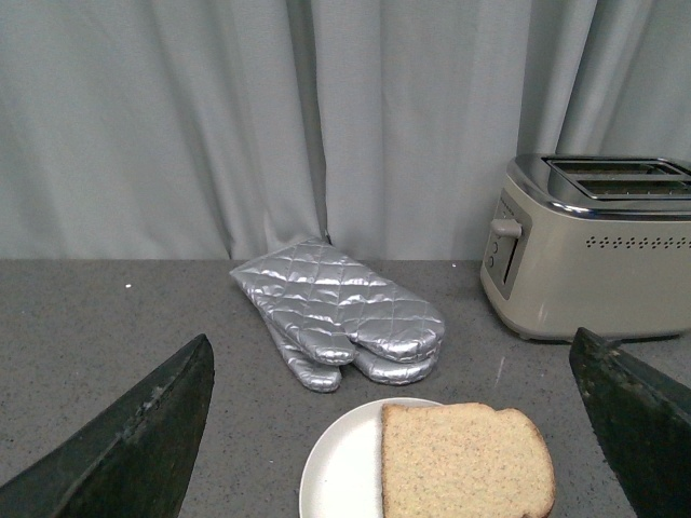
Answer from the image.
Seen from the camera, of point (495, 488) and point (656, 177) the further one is point (656, 177).
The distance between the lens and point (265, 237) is 0.667 m.
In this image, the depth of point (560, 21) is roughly 0.502 m.
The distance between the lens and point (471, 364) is 0.493 m.
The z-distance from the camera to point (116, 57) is 0.502 m.
